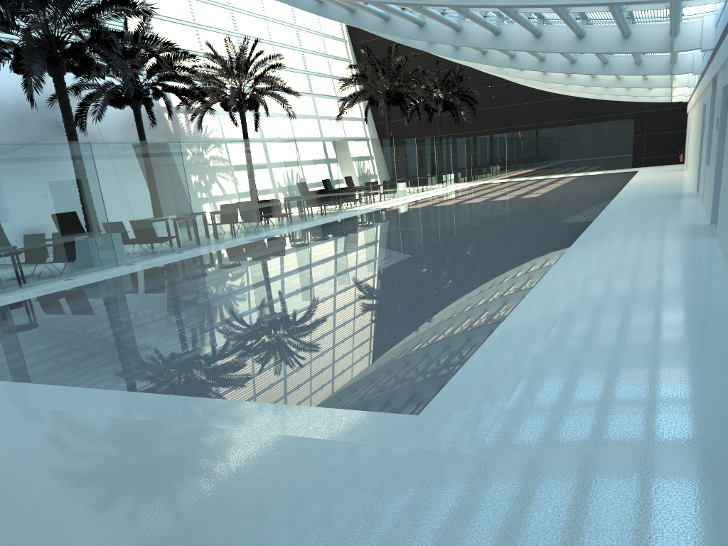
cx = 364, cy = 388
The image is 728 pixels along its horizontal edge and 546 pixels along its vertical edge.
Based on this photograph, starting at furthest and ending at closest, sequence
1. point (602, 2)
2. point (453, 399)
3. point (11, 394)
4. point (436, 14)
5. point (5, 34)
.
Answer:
point (5, 34) > point (436, 14) > point (602, 2) > point (11, 394) > point (453, 399)

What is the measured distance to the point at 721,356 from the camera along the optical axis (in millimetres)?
4635

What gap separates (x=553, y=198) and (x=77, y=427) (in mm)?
19686

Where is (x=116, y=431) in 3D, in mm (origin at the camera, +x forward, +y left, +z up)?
(4385, 1748, -303)

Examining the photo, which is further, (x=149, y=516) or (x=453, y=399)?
(x=453, y=399)

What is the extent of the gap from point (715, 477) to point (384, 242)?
1142 centimetres

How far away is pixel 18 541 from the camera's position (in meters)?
3.09

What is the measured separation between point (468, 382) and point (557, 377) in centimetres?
65

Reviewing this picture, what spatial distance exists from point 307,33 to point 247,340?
34.9 metres

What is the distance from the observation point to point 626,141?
1364 inches

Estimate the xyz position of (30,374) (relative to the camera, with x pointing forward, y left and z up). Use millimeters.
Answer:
(6214, 3346, 141)

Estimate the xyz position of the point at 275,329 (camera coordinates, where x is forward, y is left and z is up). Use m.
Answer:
(7.01, 1.00, 0.67)

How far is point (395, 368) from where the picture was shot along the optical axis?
526 centimetres

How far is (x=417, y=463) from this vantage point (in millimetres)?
3465

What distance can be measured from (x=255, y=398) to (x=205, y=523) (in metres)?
1.90

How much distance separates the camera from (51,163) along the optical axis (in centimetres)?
1234

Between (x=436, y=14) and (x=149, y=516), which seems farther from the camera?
(x=436, y=14)

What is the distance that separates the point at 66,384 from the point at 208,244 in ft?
38.5

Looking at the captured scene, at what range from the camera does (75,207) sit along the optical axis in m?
12.9

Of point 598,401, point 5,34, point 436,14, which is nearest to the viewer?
point 598,401

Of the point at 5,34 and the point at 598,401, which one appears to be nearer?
the point at 598,401

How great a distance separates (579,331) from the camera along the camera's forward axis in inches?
221

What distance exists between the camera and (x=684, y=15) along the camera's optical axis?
1308cm
